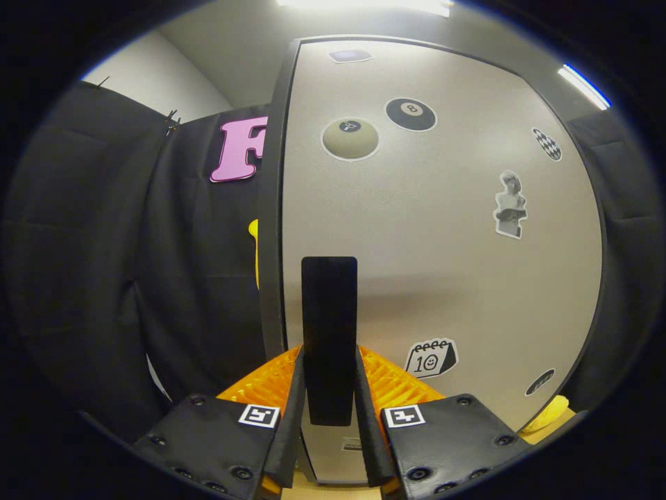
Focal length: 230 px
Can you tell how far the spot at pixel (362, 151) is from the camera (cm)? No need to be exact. Maybe 15 cm.
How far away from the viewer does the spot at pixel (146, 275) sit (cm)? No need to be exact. Roughly 68 cm.
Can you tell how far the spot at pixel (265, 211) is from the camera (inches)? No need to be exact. 6 in.
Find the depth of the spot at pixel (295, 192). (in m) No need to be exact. 0.15 m, roughly.
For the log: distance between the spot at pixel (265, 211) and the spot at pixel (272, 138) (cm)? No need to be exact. Around 7 cm.
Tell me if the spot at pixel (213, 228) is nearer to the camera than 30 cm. No.
